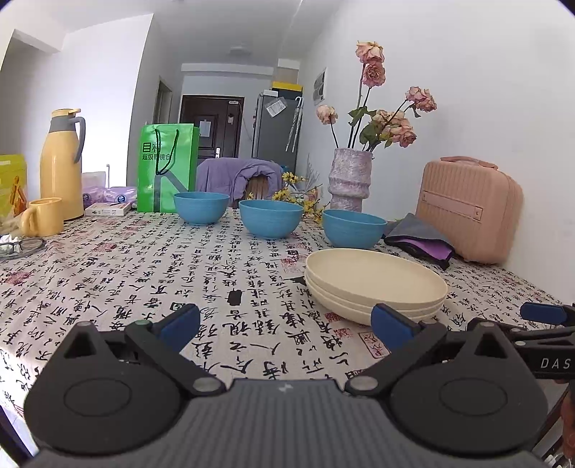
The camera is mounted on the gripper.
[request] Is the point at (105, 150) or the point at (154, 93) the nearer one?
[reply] Going with the point at (105, 150).
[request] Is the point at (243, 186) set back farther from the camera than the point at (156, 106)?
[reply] Nope.
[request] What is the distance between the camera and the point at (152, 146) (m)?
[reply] The camera is 0.68 meters from the point at (152, 146).
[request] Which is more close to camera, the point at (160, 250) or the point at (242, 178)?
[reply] The point at (160, 250), it seems.
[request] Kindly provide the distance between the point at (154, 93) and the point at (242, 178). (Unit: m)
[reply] Just about 2.65 meters.
